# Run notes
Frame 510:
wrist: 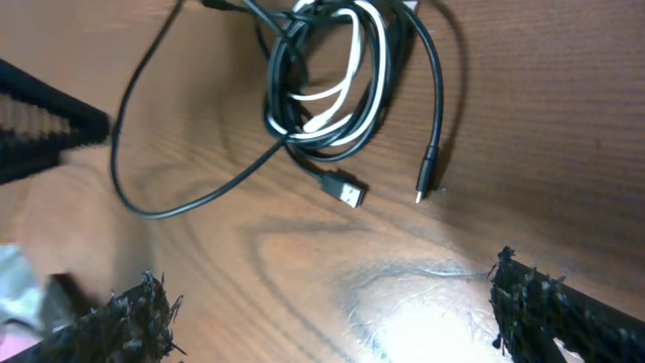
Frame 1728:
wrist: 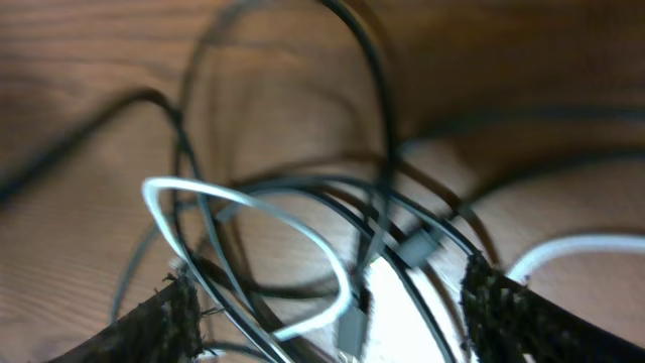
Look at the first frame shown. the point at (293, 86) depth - 25.9 centimetres
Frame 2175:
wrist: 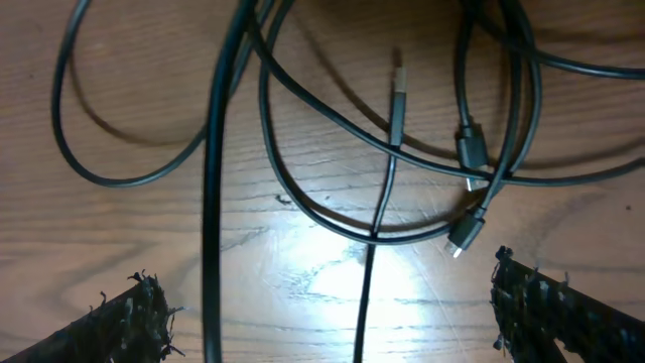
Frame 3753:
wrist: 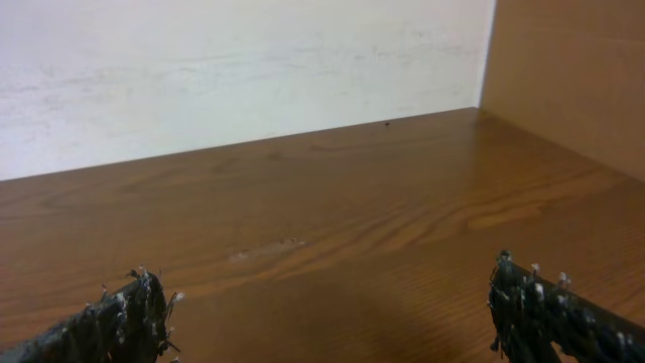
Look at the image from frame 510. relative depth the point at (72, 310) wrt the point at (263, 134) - 11.0 centimetres
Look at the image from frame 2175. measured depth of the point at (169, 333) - 24.2 centimetres
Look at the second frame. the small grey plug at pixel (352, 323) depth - 16.5 centimetres
